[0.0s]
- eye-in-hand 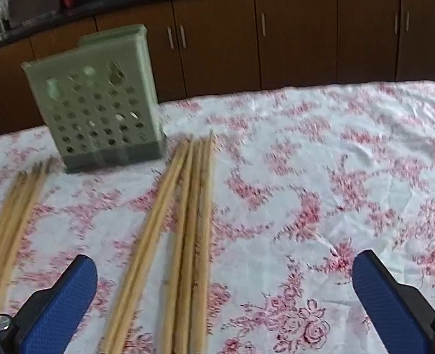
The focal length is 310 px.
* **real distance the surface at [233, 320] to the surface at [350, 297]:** 0.079 meters
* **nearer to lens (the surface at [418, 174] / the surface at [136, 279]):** the surface at [136, 279]
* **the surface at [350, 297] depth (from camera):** 0.183 meters
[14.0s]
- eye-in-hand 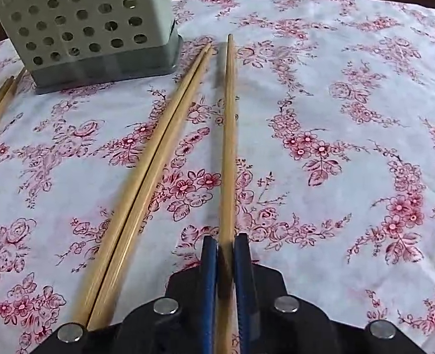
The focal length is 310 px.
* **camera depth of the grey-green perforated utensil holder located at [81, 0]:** 0.163 meters
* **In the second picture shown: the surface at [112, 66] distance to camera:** 0.207 meters
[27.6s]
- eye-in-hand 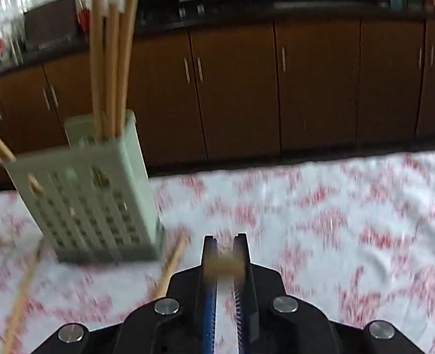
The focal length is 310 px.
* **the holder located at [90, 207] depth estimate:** 0.268 meters
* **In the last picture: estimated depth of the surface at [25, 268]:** 0.306 meters
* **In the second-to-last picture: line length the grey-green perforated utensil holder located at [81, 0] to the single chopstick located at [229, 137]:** 0.132 meters
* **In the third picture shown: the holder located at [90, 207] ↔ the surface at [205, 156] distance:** 1.299 meters
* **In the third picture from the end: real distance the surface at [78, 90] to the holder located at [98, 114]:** 0.034 meters
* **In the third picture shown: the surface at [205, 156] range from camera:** 1.559 meters
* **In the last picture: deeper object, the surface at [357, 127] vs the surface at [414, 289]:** the surface at [357, 127]
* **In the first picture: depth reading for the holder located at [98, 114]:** 0.303 meters
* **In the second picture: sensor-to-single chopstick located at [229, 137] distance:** 0.162 meters
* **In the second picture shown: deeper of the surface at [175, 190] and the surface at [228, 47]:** the surface at [228, 47]
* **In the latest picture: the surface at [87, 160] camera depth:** 0.237 meters
